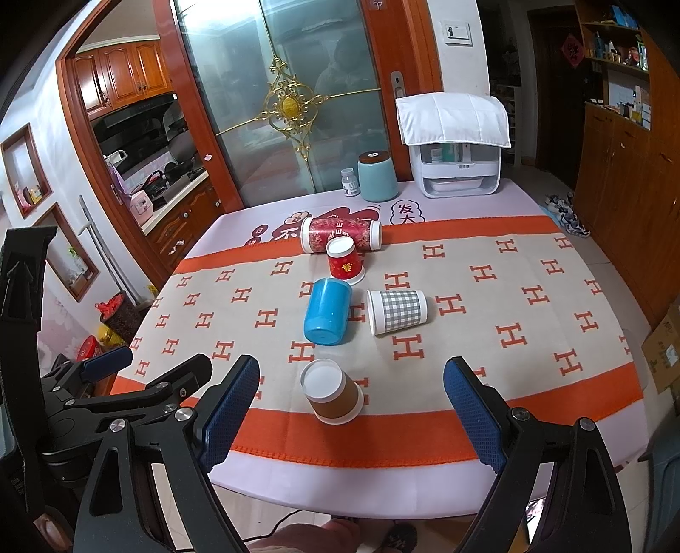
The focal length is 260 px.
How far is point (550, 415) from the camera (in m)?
0.278
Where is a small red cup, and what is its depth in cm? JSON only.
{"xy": [345, 260], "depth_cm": 52.1}
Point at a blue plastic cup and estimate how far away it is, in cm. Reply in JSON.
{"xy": [327, 313], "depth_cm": 43.9}
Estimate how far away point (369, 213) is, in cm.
76.0
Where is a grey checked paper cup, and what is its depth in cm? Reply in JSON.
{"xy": [398, 313], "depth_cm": 41.3}
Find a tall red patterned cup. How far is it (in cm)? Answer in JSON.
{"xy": [339, 230], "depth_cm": 58.9}
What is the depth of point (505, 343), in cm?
38.6
